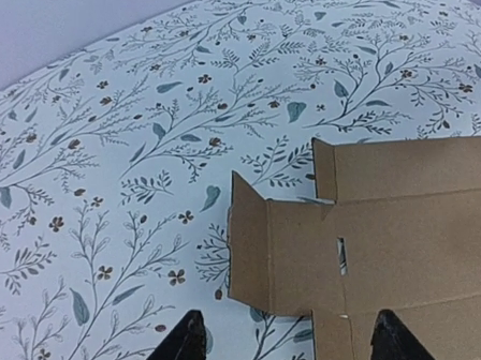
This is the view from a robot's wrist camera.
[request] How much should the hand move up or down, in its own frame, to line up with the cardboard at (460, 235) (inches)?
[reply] 3.7 inches down.
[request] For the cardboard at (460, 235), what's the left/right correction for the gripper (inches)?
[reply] 5.4 inches to the right.
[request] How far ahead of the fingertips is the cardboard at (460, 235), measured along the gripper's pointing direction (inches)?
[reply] 5.9 inches.
